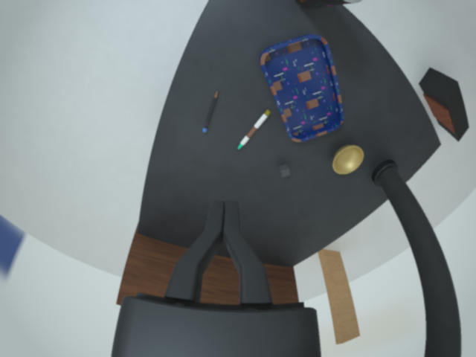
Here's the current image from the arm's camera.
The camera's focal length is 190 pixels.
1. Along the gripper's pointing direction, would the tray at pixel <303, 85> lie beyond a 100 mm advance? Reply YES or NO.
YES
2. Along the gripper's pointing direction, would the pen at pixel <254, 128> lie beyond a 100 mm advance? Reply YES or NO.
YES
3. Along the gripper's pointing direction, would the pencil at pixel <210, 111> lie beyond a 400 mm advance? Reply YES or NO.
NO
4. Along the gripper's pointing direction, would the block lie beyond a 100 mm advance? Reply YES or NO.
YES
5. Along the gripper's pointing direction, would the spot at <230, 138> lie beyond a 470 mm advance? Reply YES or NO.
NO
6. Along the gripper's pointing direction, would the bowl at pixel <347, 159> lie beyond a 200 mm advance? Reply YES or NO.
YES
